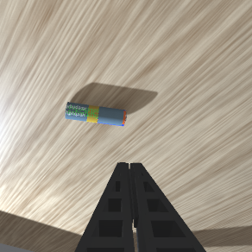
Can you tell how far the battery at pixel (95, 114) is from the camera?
17.0 centimetres
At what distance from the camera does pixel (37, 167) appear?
23.1 centimetres
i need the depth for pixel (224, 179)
25.9 centimetres
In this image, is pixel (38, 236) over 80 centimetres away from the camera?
No
